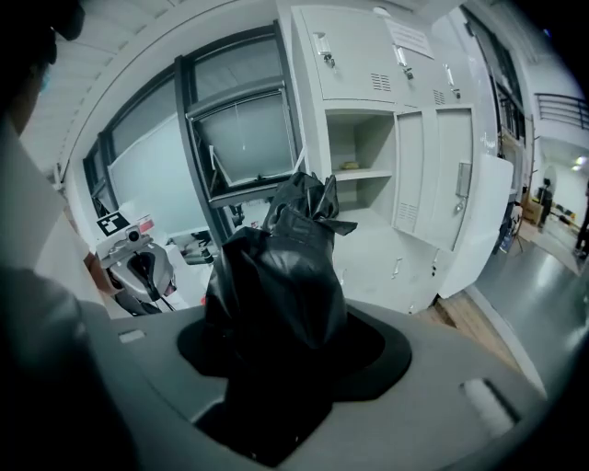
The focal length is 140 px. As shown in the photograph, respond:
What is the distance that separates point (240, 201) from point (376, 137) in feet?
3.568

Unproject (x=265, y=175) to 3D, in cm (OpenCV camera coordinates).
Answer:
(-31.8, -59.9, 137.1)

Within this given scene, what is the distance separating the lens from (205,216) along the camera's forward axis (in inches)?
45.62

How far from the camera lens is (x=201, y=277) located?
4.313 ft

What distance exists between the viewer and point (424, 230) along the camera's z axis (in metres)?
0.369

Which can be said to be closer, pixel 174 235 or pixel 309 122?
pixel 309 122

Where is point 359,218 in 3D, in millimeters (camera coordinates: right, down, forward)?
(299, -67, 620)

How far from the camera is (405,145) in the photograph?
34.2cm

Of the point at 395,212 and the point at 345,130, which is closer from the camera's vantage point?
the point at 395,212

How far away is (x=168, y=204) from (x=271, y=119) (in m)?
1.339

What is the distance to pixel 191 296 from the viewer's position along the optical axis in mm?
1038

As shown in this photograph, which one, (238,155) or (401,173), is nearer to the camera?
(401,173)

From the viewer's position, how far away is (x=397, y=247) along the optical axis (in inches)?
21.28

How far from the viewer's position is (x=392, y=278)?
2.047 ft

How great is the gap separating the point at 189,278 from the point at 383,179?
5.232ft

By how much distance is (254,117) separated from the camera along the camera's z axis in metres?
0.919

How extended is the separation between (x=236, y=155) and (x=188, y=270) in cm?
117.4
